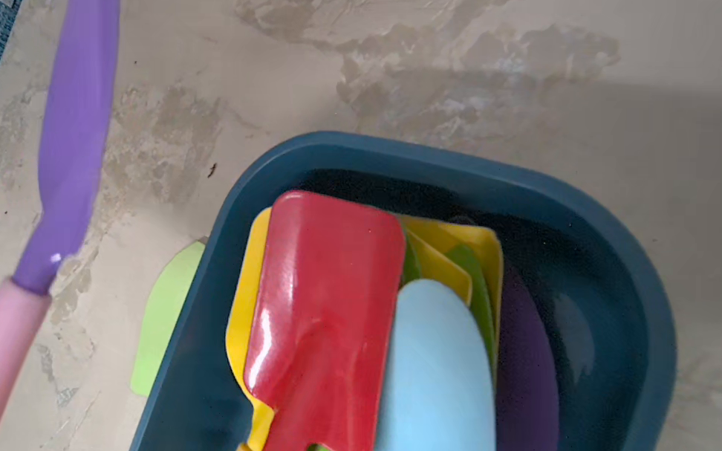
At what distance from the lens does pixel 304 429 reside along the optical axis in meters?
0.201

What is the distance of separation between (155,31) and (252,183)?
25.0 cm

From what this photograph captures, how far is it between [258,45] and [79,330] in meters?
0.244

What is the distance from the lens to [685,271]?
0.222 m

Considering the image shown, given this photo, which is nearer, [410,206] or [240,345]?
[240,345]

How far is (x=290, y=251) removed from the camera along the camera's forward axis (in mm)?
201

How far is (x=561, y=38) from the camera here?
25.9 cm

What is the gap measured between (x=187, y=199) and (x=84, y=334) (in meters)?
0.133

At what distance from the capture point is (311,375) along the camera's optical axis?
20.0 centimetres

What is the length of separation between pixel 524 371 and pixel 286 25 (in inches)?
9.41

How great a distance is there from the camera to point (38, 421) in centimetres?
34.7

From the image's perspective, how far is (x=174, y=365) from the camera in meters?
0.222

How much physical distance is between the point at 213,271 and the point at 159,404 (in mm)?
64

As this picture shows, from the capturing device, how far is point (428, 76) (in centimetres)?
28.2

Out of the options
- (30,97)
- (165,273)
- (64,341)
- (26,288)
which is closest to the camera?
(26,288)

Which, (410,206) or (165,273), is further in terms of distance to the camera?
(165,273)

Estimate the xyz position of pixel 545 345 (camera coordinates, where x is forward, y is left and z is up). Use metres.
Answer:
(0.209, -0.061, -0.040)

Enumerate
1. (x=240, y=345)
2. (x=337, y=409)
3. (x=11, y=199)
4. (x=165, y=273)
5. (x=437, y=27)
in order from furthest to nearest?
(x=11, y=199) > (x=165, y=273) > (x=437, y=27) > (x=240, y=345) > (x=337, y=409)

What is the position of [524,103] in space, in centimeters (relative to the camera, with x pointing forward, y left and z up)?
(25.9, -6.8, 5.2)

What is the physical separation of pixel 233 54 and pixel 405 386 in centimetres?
25.5

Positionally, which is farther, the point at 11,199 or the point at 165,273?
the point at 11,199

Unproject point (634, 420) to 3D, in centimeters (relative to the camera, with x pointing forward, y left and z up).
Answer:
(15.6, -6.6, -4.7)

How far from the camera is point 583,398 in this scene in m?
0.216
